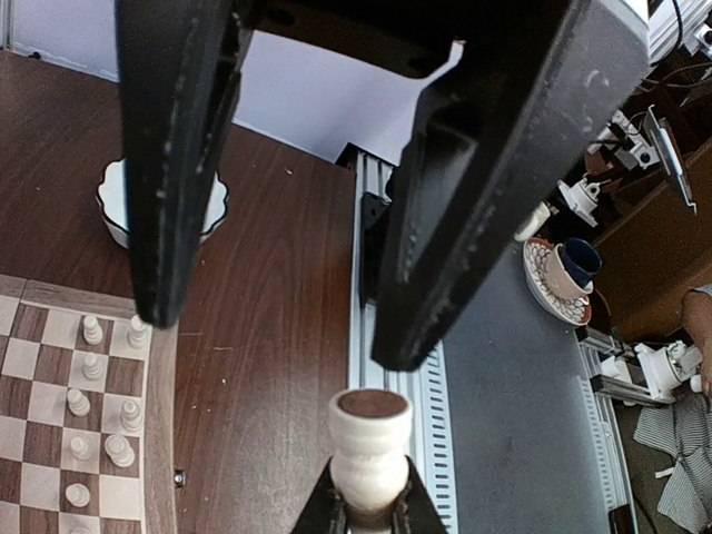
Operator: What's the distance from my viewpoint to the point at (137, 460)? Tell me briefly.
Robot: Seen from the camera, the point at (137, 460) lies at a depth of 210 mm.
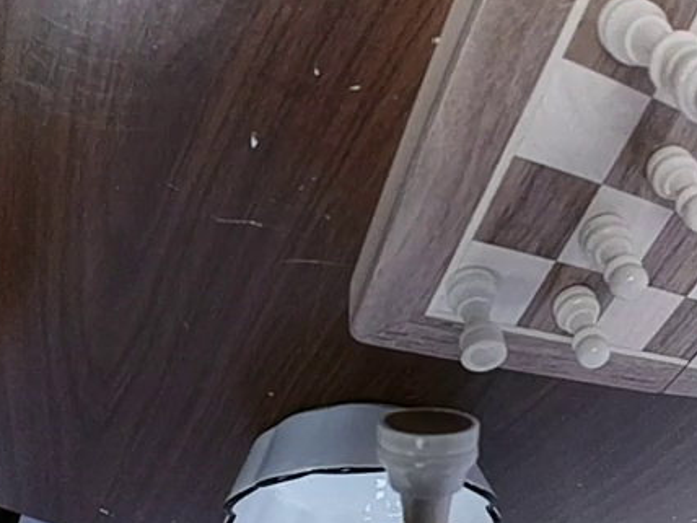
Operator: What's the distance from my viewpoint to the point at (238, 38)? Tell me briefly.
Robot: Seen from the camera, the point at (238, 38) lies at a depth of 149 mm.
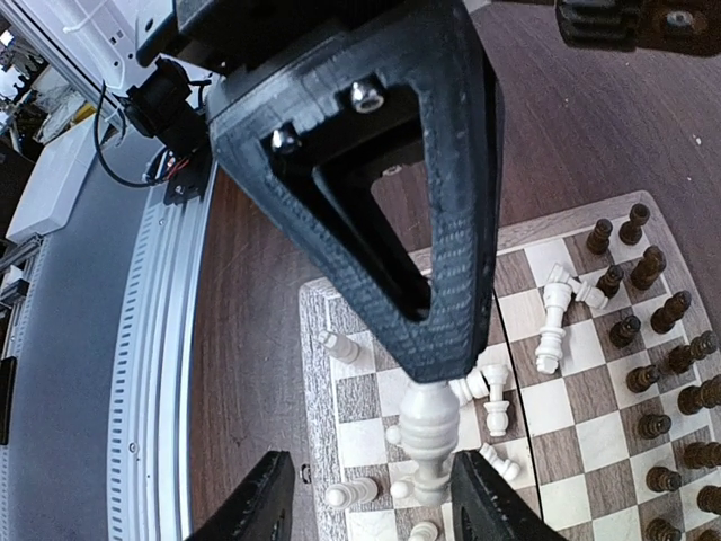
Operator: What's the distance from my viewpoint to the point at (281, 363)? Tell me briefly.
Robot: Seen from the camera, the point at (281, 363) lies at a depth of 304 mm.
